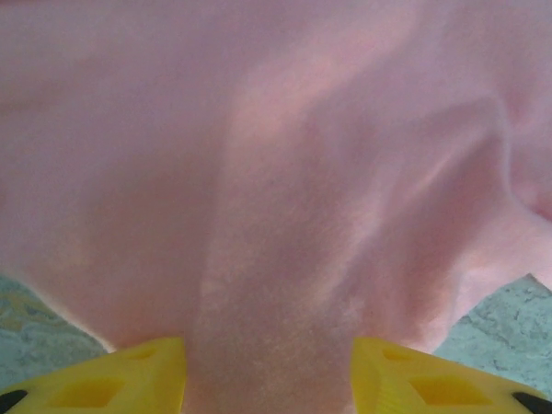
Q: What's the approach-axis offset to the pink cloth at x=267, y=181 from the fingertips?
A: 0.021 metres
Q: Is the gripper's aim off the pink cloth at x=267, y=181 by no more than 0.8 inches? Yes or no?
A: no
